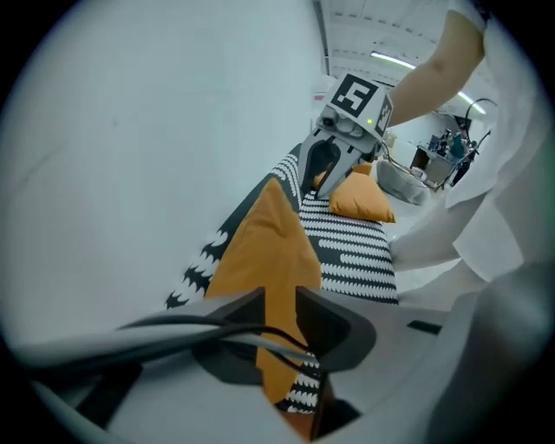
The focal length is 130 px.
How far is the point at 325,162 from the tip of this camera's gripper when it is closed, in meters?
0.239

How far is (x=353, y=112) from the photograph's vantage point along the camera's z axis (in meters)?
0.129

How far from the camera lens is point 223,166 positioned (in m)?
0.323

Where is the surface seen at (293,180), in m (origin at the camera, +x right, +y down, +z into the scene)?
(0.088, -0.232, 0.689)

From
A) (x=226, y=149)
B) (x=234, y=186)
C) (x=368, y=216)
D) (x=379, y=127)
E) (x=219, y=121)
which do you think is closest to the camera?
(x=379, y=127)

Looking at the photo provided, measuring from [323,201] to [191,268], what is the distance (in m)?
0.833

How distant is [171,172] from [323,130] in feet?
0.920

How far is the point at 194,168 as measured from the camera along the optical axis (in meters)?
0.244

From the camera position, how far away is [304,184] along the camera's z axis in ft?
0.749

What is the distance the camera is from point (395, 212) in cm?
140.5

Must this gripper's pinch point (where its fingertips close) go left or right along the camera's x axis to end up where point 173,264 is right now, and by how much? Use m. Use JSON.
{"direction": "left", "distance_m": 0.230}

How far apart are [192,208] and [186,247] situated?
3.54 inches

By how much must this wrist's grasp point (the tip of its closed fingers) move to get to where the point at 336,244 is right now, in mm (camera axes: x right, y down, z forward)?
(288, 50, 505)

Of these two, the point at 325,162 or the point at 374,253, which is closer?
the point at 325,162

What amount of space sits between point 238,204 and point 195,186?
0.567 ft

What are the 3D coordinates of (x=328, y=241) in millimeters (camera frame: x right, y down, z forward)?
(256, 92, 631)

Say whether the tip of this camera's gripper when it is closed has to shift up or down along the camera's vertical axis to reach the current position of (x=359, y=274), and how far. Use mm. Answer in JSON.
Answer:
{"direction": "down", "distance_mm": 167}

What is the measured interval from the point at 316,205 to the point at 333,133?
2.275ft

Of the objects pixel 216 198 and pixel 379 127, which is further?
pixel 216 198

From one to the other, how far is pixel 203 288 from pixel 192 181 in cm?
22.7

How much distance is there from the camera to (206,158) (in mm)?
265

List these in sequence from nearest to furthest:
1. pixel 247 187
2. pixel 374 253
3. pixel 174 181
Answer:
pixel 174 181
pixel 247 187
pixel 374 253

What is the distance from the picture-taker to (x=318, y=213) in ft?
2.585

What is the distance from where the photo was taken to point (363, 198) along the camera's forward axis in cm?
70.0

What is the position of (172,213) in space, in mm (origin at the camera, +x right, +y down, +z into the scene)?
(-208, -19, 218)

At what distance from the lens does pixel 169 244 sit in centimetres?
22.0

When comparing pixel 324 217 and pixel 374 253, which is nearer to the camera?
pixel 374 253
